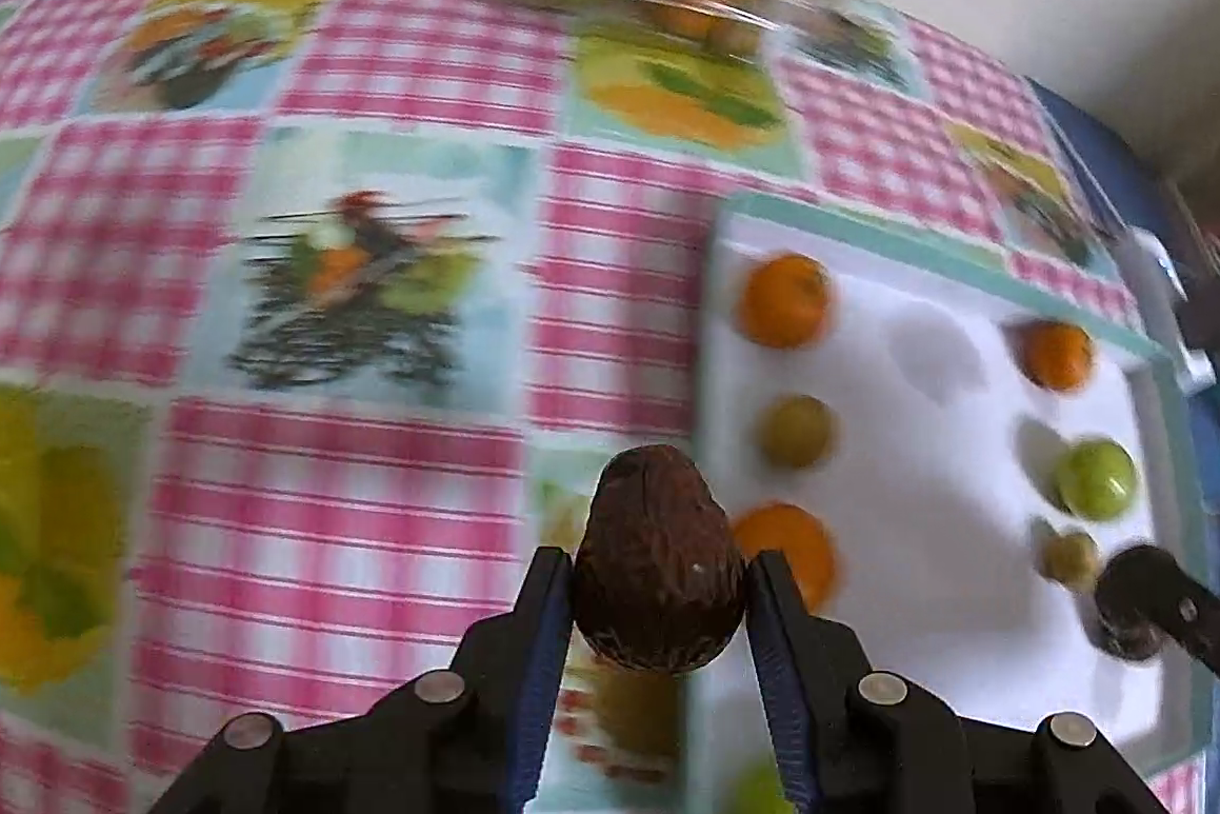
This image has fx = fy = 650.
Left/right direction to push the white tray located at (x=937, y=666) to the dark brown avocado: left.
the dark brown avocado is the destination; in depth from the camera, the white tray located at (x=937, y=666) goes closer
